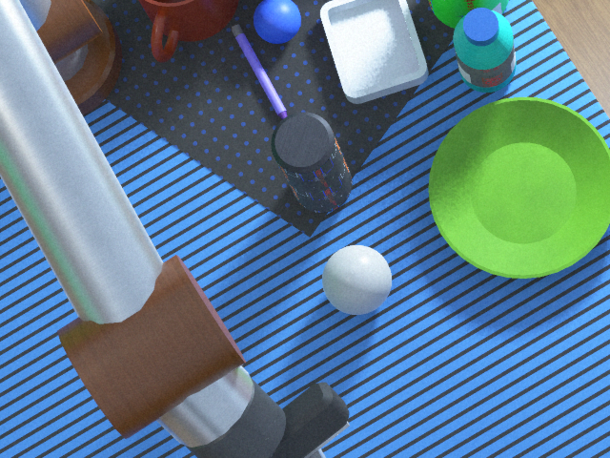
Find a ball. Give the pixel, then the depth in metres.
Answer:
(356, 280), 1.696 metres

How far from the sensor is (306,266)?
5.798ft

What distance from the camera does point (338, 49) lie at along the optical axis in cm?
181.0

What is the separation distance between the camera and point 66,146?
1.33 m

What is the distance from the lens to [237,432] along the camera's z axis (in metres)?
1.39

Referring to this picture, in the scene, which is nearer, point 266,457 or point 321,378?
point 266,457

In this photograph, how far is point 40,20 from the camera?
169.4 centimetres

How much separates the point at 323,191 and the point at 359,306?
103 millimetres

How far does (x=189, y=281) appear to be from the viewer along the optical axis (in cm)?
133.9

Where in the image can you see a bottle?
[484,50]

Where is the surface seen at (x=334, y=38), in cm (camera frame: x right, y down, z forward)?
(2.6, -17.1, 179.8)

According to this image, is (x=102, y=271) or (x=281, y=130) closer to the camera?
(x=102, y=271)

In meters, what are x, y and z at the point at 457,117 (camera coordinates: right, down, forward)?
(0.136, -0.099, 1.782)

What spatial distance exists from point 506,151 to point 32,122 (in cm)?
56.4

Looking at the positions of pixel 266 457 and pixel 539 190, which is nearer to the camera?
pixel 266 457

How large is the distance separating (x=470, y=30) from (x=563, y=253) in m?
0.21

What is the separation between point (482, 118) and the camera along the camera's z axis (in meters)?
1.76

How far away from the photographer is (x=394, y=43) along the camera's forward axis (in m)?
1.80

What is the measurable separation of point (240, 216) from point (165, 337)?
46.5 centimetres
